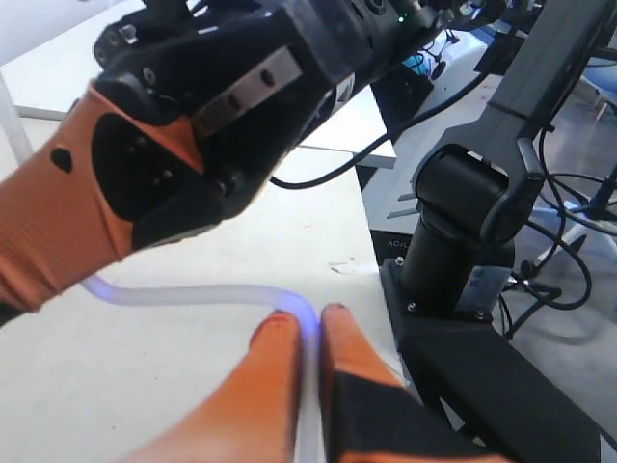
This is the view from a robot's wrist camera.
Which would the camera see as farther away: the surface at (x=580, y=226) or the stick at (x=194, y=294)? The surface at (x=580, y=226).
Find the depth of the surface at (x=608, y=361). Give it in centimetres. 178.2 cm.
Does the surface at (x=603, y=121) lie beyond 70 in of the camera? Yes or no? Yes.
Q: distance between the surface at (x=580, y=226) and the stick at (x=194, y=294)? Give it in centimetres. 225.0 cm.
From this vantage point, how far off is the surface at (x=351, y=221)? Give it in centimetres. 63.8 cm.
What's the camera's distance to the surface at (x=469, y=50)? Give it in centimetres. 176.4 cm.
